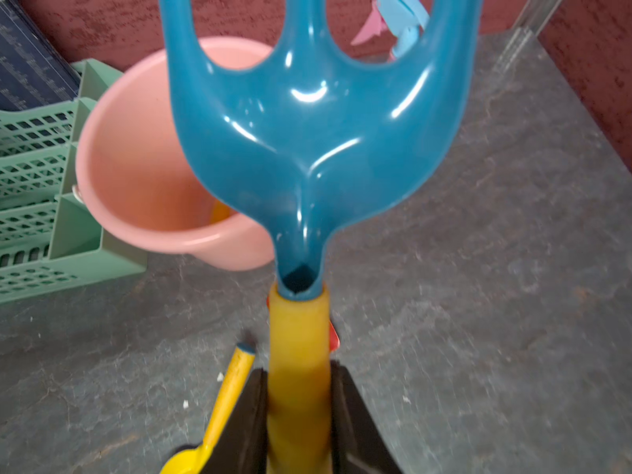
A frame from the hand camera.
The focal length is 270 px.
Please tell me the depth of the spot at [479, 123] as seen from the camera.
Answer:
44.5 centimeters.
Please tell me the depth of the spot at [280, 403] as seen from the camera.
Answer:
7.2 centimeters.
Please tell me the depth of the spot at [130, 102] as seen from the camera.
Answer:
25.6 centimeters.
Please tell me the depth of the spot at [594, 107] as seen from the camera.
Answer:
46.6 centimeters.
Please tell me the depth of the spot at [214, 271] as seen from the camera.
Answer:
36.8 centimeters.
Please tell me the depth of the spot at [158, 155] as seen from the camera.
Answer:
29.2 centimeters.
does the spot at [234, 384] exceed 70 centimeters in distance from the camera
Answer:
No.
